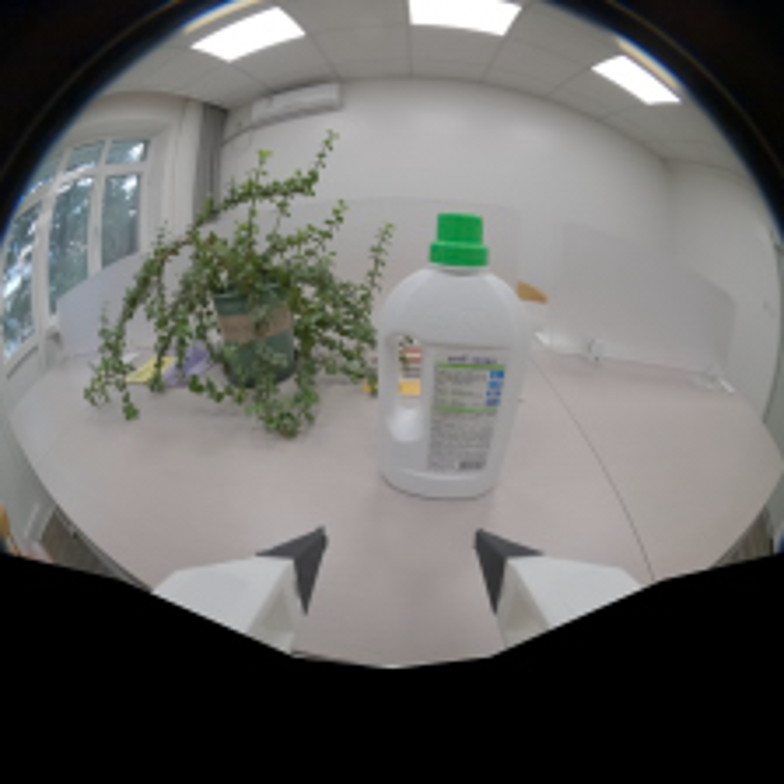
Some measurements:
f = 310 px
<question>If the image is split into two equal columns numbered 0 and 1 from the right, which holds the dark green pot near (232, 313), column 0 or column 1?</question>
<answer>Column 1</answer>
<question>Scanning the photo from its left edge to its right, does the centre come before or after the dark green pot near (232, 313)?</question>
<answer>After</answer>
